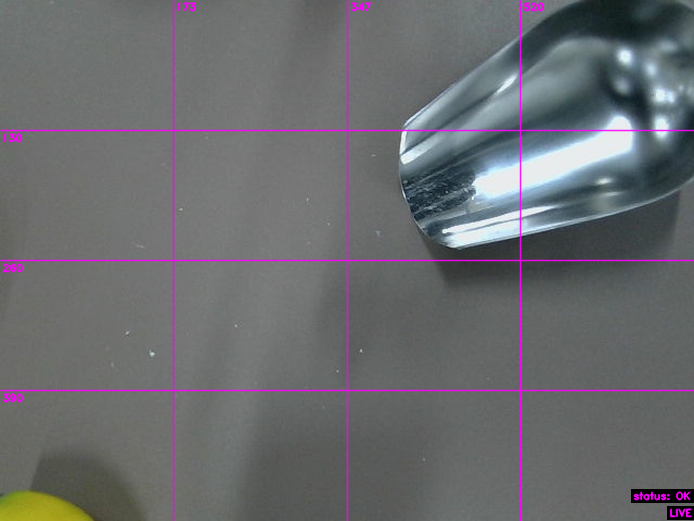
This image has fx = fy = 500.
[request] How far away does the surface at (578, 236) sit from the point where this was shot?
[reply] Somewhere near 25 cm.
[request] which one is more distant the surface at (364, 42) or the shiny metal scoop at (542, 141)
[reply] It's the surface at (364, 42).
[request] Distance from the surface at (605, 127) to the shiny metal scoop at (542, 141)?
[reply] approx 3 cm
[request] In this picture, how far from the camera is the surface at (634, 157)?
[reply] The camera is 23 cm from the surface at (634, 157).
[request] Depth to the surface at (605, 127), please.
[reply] Roughly 24 cm.
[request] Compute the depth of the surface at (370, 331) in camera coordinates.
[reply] Roughly 27 cm.
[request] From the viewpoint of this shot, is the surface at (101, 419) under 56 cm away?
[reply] Yes
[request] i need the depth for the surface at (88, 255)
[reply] Around 30 cm.
